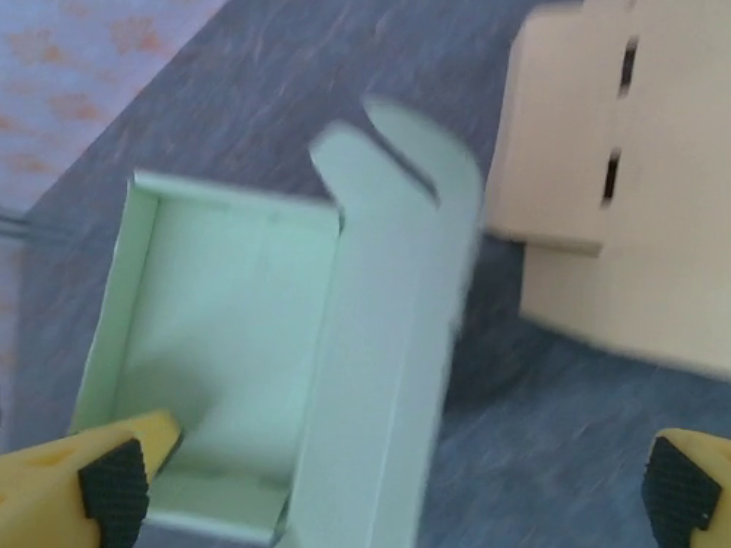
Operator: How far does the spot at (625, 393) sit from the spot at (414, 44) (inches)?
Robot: 9.1
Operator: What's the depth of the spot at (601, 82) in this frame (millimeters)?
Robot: 222
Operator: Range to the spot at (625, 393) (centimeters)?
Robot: 23.0
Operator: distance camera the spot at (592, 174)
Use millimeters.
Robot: 223
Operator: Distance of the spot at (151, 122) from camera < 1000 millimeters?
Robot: yes
